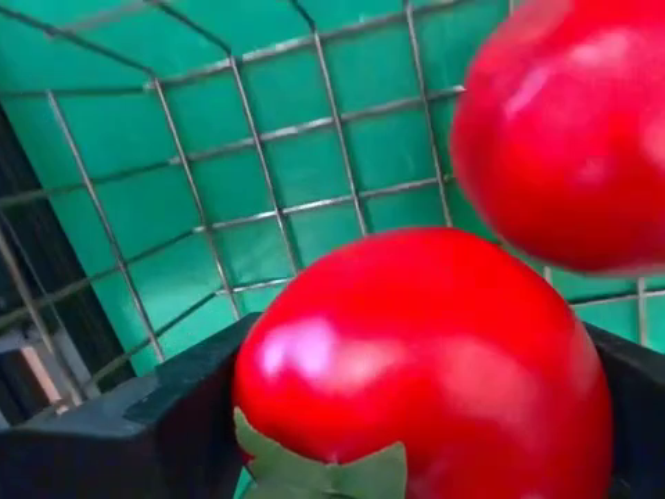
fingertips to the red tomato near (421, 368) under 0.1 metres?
Yes
